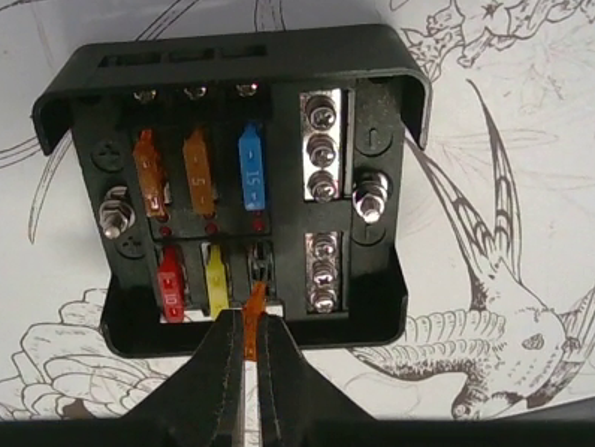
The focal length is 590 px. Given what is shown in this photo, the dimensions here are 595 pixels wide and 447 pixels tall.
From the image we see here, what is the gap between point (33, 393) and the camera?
0.753 feet

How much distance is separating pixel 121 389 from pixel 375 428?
0.716ft

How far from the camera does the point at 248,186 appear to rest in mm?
140

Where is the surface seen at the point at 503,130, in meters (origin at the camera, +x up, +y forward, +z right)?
(0.027, 0.174, 0.059)

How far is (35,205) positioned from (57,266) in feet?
0.081

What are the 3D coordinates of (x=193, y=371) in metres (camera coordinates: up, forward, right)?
(-0.025, 0.098, -0.018)

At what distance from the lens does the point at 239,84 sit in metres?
0.129

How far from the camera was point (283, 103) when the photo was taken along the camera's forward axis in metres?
0.136

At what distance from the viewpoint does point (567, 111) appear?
17.2 cm

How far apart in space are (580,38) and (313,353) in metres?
0.136

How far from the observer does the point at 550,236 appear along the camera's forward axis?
19.8cm

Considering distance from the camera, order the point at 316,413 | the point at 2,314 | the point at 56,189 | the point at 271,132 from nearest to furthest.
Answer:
1. the point at 316,413
2. the point at 271,132
3. the point at 56,189
4. the point at 2,314

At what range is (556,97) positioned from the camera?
0.169 metres

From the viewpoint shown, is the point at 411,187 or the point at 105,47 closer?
the point at 105,47

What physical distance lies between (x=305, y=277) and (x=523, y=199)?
75 mm

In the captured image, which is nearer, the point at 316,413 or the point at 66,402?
the point at 316,413

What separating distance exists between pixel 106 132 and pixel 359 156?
0.067 meters

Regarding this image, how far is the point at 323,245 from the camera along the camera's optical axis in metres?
0.160

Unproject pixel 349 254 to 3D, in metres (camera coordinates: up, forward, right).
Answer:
(-0.009, 0.165, 0.014)

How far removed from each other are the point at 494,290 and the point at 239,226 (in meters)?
0.103

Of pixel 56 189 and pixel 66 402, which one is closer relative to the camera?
pixel 56 189

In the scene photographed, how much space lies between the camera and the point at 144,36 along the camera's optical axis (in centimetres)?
15.2

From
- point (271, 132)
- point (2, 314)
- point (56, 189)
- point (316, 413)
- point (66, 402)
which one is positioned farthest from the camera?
point (66, 402)
